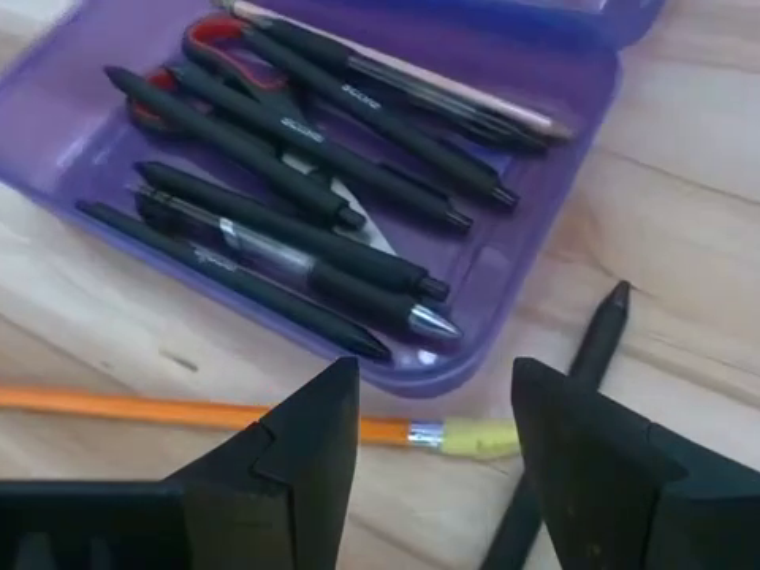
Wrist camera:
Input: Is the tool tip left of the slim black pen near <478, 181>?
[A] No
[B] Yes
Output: [B] Yes
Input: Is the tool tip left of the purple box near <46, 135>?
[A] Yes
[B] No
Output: [B] No
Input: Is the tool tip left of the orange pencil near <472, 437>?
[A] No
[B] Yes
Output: [B] Yes
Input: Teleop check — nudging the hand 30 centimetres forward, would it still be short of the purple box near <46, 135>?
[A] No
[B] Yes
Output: [A] No
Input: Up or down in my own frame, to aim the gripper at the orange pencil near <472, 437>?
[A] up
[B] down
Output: [B] down
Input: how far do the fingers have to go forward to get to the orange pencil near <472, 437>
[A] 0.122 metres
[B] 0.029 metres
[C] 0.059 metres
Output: [B] 0.029 metres
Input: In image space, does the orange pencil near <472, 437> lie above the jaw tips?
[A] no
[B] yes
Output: [A] no
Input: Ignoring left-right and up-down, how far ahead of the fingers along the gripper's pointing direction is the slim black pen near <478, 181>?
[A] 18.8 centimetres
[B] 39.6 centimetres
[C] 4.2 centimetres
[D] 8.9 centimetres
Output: [D] 8.9 centimetres
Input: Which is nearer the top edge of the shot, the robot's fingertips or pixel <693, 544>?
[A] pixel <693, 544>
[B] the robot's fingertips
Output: [B] the robot's fingertips
